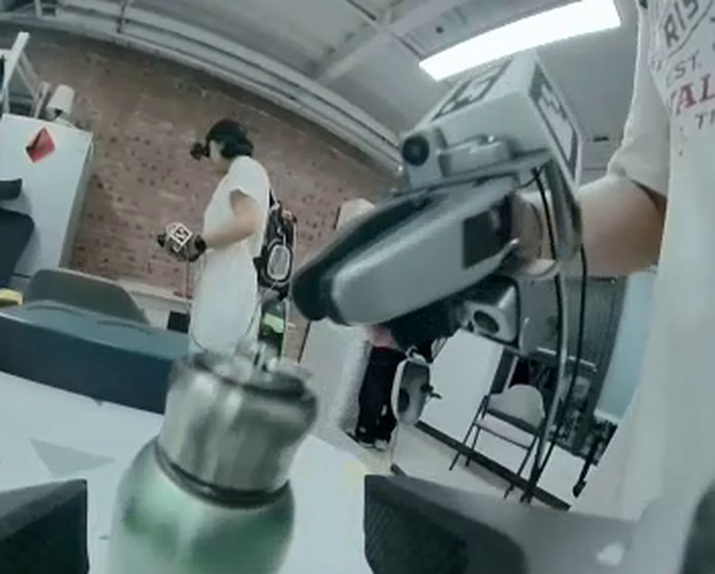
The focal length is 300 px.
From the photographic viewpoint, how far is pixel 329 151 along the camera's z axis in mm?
3013

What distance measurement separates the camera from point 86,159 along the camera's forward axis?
1.165 metres

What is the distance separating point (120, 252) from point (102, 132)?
37.31 inches

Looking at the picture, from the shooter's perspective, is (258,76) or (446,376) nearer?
(258,76)

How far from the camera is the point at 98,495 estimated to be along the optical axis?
116 mm

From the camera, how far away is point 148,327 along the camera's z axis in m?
0.356

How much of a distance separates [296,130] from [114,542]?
3145 millimetres

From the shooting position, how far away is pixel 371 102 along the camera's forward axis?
297.8 cm

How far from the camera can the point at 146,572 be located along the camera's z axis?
0.177 ft

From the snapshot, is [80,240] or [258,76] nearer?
[80,240]

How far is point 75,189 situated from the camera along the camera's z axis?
110.9cm

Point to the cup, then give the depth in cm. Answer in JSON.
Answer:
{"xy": [195, 532], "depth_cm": 6.1}

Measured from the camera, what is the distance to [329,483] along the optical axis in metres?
0.272

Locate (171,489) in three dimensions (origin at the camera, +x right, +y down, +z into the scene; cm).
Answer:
(-4.9, 5.9, 6.4)

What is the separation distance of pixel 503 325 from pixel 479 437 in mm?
2994

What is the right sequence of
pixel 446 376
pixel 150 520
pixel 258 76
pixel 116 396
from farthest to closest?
1. pixel 446 376
2. pixel 258 76
3. pixel 116 396
4. pixel 150 520

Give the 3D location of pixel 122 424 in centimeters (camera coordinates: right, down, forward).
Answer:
(-21.5, 13.1, 20.9)

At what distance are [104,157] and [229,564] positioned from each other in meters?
2.594
